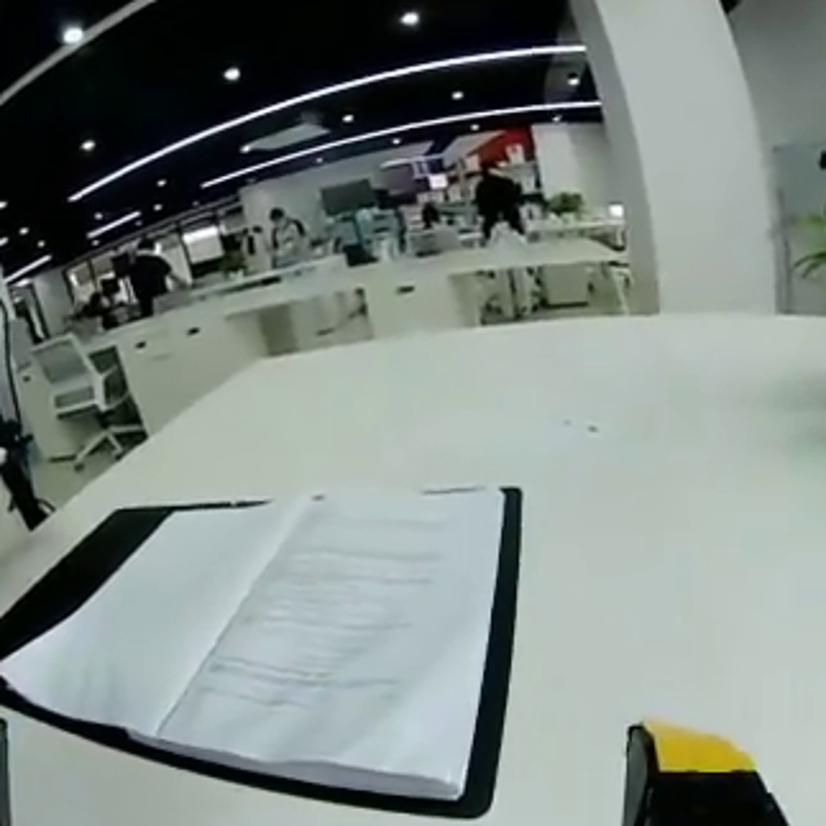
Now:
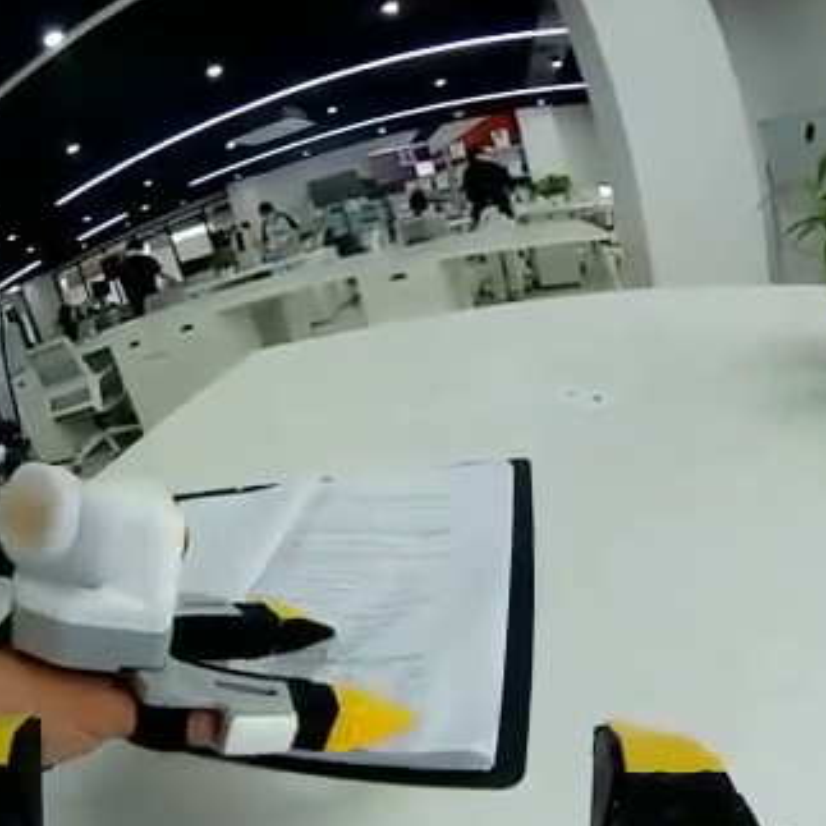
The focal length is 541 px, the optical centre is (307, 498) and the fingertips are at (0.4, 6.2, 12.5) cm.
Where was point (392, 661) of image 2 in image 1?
[368, 684]
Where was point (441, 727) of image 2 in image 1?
[411, 752]
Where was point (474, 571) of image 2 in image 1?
[456, 598]
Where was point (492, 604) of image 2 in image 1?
[471, 632]
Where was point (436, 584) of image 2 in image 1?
[417, 609]
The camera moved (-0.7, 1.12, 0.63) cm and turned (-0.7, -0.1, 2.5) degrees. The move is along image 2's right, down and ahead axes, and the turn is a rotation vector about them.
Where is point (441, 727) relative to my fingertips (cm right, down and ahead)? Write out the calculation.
In image 1: (411, 752)
Lens distortion: noticeable, but triangulation still works here
Without the rotation = (411, 752) rotated by (0.7, 0.1, -2.5) degrees = (422, 739)
Disparity in x = 422 - 441 = -19 px
Pixels from centre = 422 - 307 = 115 px
Depth = (focal length * move right - pixels from centre * move ahead) / disparity = (541 * (-0.7) - 115 * 0.63) / (-19) = (-378.7 - 72.45) / (-19) = -451.15 / (-19) = 23.7 cm
Right of the camera ~ 6.4 cm
Down from the camera ~ 11.0 cm
From the fingertips = (right, down, depth) - fingertips = (6.4, 11.0, 23.7) - (0.4, 6.2, 12.5) = (6.0, 4.8, 11.2) cm
Is that point where the fingertips would close? no
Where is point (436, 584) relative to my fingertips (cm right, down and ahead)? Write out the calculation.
In image 1: (417, 609)
Lens distortion: too large to triangulate
Depth ~ 34.6 cm
Right of the camera ~ 8.5 cm
Down from the camera ~ 5.7 cm
From the fingertips = (right, down, depth) - fingertips = (8.5, 5.7, 34.6) - (0.4, 6.2, 12.5) = (8.1, -0.5, 22.1) cm
Is that point where the fingertips would close? no
